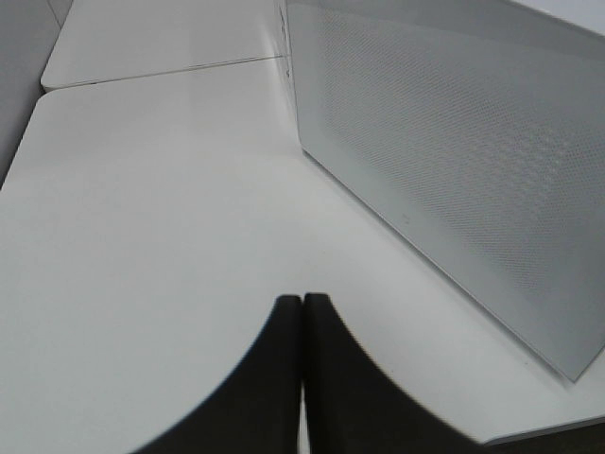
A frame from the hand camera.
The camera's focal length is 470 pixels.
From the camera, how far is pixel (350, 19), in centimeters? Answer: 36.7 cm
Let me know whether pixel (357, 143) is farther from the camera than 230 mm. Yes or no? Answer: Yes
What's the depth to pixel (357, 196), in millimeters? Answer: 503 mm
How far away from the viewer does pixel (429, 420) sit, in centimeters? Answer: 6.7 cm
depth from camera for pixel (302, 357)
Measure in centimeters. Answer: 9.9 cm
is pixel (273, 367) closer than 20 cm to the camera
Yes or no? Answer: Yes
